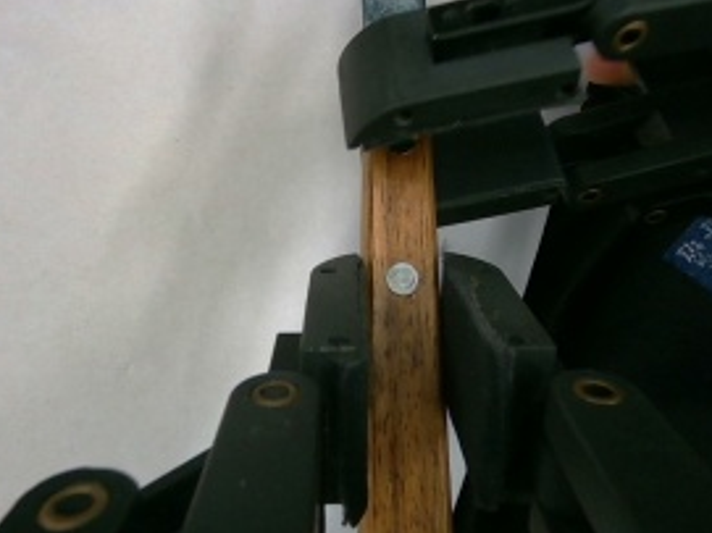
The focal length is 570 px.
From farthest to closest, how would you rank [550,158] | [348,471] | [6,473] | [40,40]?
[40,40], [6,473], [550,158], [348,471]

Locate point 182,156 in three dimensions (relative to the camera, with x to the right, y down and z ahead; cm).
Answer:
(-5.1, -3.3, 16.9)

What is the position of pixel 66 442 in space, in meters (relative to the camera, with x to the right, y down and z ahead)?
(-0.075, 0.046, 0.148)

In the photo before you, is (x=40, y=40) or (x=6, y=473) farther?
(x=40, y=40)

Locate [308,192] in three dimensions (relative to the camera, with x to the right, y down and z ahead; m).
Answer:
(-0.015, -0.023, 0.177)

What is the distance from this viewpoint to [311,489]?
0.05 metres

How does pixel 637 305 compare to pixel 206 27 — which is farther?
pixel 637 305

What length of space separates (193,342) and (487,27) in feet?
0.38

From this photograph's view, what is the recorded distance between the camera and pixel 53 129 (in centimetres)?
16.1

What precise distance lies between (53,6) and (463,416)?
16.8 cm

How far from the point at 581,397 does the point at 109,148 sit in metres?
0.15

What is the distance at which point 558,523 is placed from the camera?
65 mm

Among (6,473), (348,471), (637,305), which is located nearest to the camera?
(348,471)

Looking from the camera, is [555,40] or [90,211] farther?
[90,211]

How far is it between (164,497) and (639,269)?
8.70 inches

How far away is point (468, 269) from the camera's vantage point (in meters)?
0.09

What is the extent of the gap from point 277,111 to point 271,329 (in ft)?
0.22

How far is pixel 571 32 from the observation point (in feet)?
0.26

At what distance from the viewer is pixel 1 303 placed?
0.15 m

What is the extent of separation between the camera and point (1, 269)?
151 mm

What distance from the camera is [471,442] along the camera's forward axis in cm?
7.7

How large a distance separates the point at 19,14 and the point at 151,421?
12.4 cm

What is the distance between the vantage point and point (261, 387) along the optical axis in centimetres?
6.9
